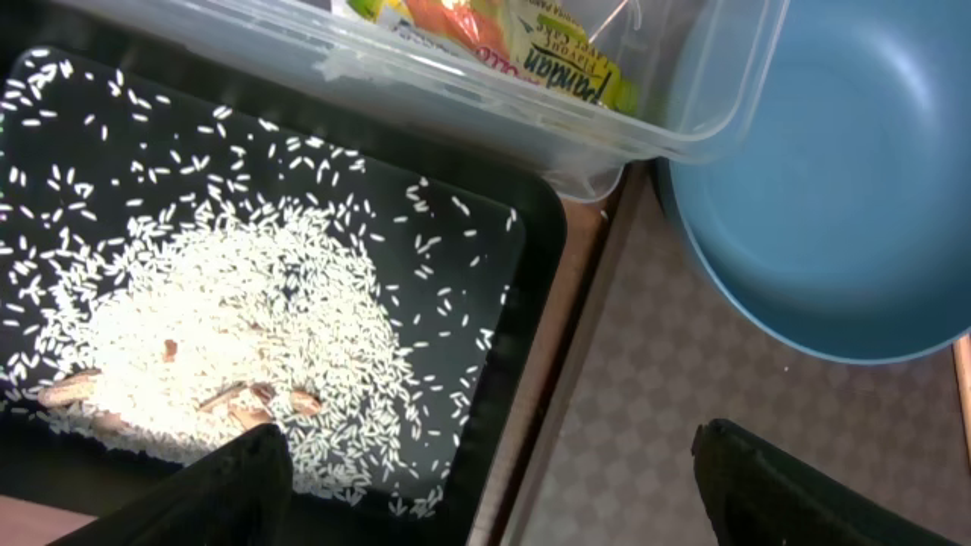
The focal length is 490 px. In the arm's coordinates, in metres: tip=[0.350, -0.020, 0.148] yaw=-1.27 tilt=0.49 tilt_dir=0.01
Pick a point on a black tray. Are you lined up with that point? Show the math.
Black tray: at (58, 470)
Spot straight below the gripper: (441, 345)
Error right in the image ~ -0.169 m
Error up in the image ~ -0.053 m
Image right, in the arm's axes = (cos(yaw), sin(yaw)) = (cos(-1.27), sin(-1.27)) = (0.296, -0.955)
Image up, in the arm's axes = (-sin(yaw), cos(yaw)) = (0.955, 0.296)
Move = error right * image right + error up * image up = -0.169 * (0.296, -0.955) + (-0.053) * (0.955, 0.296) = (-0.101, 0.146) m
New position = tip + move = (0.350, -0.020) + (-0.101, 0.146) = (0.249, 0.126) m
Distance to move = sqrt((-0.101)**2 + 0.146**2) = 0.178 m
Lined up (within 0.02 m)? 0.178 >= 0.02, so no
